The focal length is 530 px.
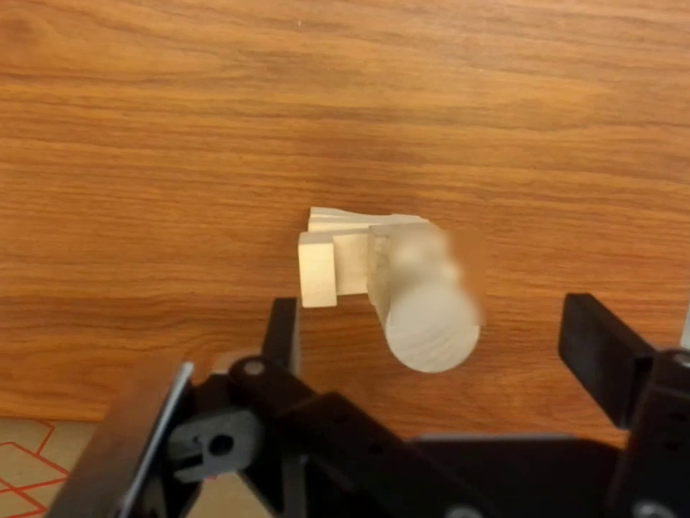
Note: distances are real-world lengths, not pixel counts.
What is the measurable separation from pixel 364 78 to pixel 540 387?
0.714 feet

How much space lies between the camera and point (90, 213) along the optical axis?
299 mm

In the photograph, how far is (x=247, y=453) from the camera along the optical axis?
11.7 cm

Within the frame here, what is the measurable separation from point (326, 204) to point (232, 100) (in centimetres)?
7.6

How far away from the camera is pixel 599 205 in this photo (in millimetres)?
304

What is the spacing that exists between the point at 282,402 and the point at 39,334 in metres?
0.27

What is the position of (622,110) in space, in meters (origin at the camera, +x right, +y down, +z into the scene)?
(0.153, -0.082, 0.292)

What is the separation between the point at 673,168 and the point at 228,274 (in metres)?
0.26

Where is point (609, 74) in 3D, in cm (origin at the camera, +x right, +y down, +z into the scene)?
(14.4, -10.1, 28.8)

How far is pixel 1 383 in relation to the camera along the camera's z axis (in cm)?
32.0

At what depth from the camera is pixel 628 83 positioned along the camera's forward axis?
0.29m

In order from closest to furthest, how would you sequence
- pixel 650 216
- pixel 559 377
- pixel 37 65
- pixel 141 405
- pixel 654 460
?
pixel 654 460 < pixel 141 405 < pixel 37 65 < pixel 650 216 < pixel 559 377

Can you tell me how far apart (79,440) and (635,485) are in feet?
1.10

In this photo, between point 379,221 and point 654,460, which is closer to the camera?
point 654,460

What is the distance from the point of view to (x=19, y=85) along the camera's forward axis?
28.3cm

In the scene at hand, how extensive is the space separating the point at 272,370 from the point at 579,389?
0.926ft

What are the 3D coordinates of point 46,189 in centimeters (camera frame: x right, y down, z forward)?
(-16.7, -3.9, 29.5)

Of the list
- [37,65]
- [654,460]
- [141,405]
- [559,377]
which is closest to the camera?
[654,460]

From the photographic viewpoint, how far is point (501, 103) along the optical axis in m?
0.29

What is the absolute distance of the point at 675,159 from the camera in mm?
298

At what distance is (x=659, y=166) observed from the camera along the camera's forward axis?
29.9 cm

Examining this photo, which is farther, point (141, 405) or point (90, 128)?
point (90, 128)
